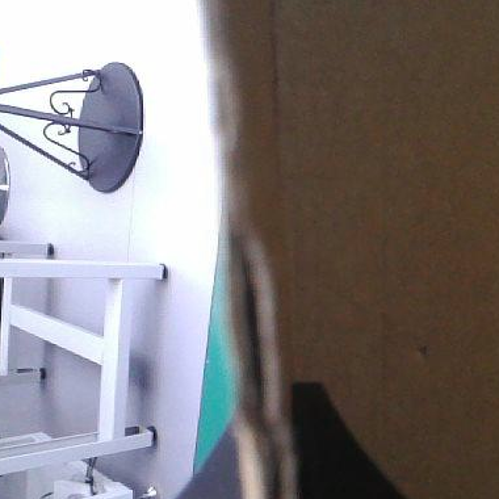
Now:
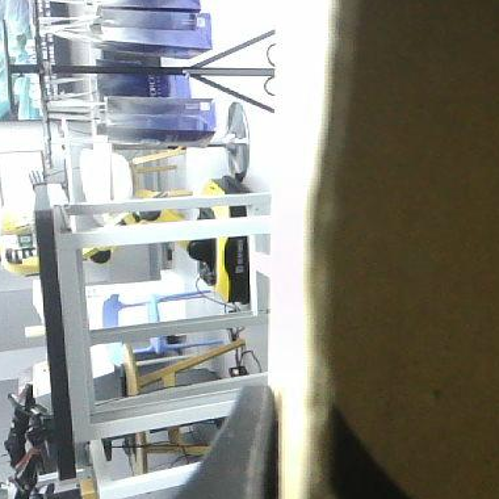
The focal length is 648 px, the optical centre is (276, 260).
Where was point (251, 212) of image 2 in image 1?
[8, 261]
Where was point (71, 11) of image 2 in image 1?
out of view
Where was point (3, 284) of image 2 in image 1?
out of view
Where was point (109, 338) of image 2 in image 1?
out of view
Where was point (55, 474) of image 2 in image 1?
out of view
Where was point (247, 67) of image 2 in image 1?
[28, 108]
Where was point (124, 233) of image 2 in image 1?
out of view
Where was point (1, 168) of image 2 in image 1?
out of view
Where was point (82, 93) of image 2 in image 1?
out of view
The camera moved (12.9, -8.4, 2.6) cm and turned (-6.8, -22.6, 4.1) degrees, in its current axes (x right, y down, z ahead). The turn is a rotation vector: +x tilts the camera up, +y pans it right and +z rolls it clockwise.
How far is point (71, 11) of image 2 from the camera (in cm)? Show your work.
Match in image 1: out of view, so can't triangulate
Depth by eye ≈ 231.3 cm
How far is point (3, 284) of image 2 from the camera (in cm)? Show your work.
Match in image 1: out of view, so can't triangulate
Depth by eye ≈ 538.7 cm
